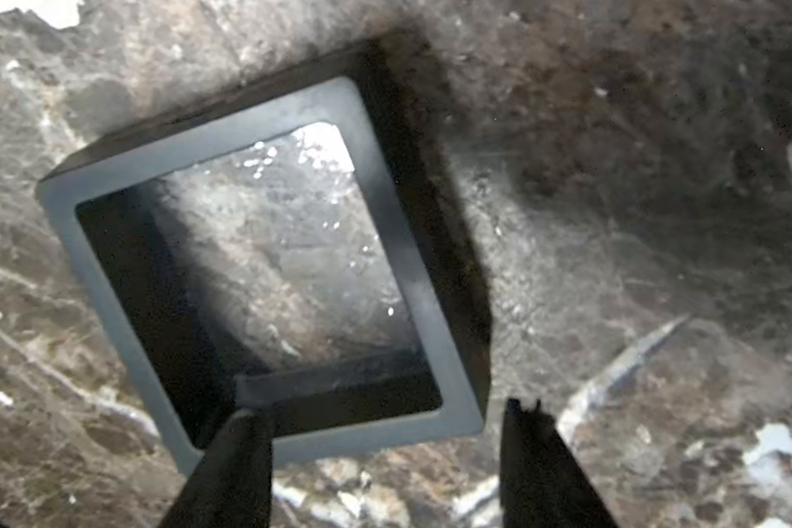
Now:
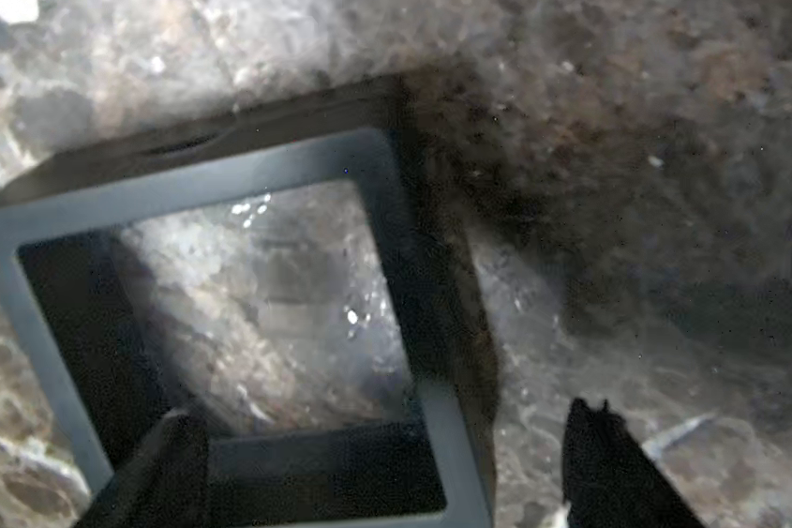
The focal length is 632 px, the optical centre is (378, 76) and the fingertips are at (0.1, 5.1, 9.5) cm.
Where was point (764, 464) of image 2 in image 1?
[737, 362]
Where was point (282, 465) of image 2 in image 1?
[311, 391]
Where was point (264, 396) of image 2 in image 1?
[292, 333]
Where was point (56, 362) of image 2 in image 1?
[114, 305]
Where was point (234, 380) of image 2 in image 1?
[266, 320]
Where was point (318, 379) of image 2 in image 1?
[336, 314]
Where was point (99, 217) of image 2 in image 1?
[132, 176]
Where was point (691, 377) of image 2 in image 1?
[659, 285]
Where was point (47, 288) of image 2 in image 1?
[102, 244]
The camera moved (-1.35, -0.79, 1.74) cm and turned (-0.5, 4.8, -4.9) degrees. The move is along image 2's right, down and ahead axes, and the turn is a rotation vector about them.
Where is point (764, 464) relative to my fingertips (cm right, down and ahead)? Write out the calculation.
In image 1: (737, 362)
Lens distortion: small
Without the rotation = (737, 362) rotated by (0.5, -4.8, 4.9) degrees = (645, 370)
Shift in x = 645 - 764 = -119 px
Pixels from centre = 645 - 378 = 267 px
Depth = (focal length * move right - pixels from centre * move ahead) / shift = (632 * (-1.35) - 267 * 1.74) / (-119) = (-853.2 - 464.58) / (-119) = -1317.78 / (-119) = 11.1 cm
Right of the camera ~ 6.8 cm
Down from the camera ~ 6.4 cm
Offset = (right, down, depth) - fingertips = (6.8, 6.4, 11.1) - (0.1, 5.1, 9.5) = (6.7, 1.3, 1.6) cm
If I closed now, would that point be between the fingertips? no
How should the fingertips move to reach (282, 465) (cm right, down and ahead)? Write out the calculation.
In image 1: (311, 391)
Lens distortion: small
Without the rotation = (311, 391) rotated by (0.5, -4.8, 4.9) degrees = (230, 379)
Shift in y = 379 - 465 = -86 px
Pixels from centre = 379 - 76 = 303 px
Depth = (focal length * move down - pixels from centre * move ahead) / shift = (632 * (-0.79) - 303 * 1.74) / (-86) = (-499.28 - 527.22) / (-86) = -1026.5 / (-86) = 11.9 cm
Right of the camera ~ -1.8 cm
Down from the camera ~ 6.8 cm
Offset = (right, down, depth) - fingertips = (-1.8, 6.8, 11.9) - (0.1, 5.1, 9.5) = (-1.9, 1.7, 2.4) cm
If I closed now, would that point be between the fingertips? no
